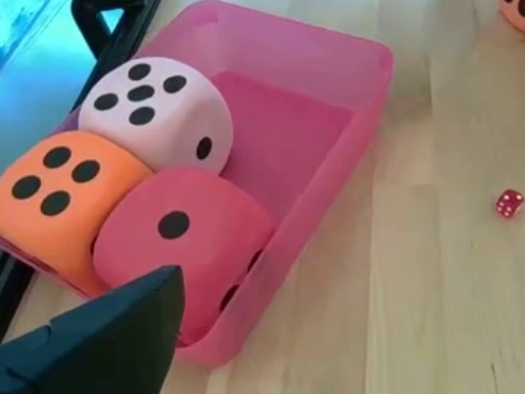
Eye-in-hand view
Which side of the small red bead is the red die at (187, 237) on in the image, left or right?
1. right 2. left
2.
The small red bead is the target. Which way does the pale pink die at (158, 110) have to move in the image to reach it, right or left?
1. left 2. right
2.
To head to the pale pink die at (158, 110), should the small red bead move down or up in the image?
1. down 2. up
2.
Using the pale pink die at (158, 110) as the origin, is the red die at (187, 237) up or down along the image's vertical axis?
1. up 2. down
2.
